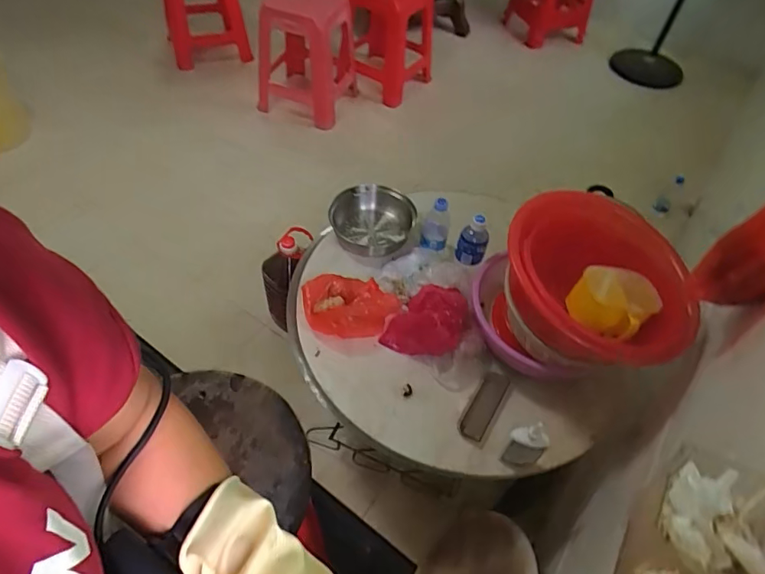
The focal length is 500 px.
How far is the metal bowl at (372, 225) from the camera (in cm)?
127.2
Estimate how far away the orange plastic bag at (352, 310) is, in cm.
109.1
